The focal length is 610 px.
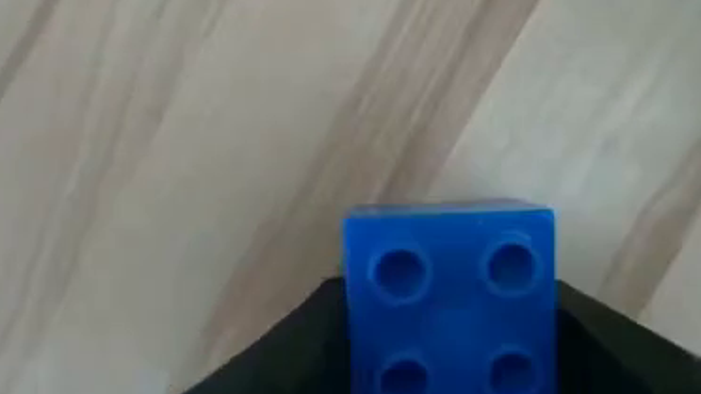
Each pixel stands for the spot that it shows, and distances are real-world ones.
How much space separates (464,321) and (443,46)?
0.043 meters

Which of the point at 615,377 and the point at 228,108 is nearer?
the point at 615,377

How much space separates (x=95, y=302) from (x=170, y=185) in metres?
0.023

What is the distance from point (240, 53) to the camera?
0.314 ft

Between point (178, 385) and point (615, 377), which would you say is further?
point (178, 385)

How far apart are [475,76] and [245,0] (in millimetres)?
38

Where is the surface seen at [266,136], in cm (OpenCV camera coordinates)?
(-1.3, -1.0, 9.7)

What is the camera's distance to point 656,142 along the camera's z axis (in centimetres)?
10.0

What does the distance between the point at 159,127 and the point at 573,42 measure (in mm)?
68

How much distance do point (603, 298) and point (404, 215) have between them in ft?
0.141

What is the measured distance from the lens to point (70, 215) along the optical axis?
0.098m

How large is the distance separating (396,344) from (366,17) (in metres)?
0.050

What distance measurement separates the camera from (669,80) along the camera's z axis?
99mm

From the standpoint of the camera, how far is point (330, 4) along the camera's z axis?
95 mm

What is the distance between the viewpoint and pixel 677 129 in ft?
0.328

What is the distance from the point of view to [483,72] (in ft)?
0.320

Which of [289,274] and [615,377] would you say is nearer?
[615,377]

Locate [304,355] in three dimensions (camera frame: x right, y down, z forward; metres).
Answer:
(-0.005, 0.019, 0.074)

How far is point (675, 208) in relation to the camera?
10.2cm

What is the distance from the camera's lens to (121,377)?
101 mm

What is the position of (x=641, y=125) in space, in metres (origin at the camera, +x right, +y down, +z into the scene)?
(0.049, -0.012, 0.100)
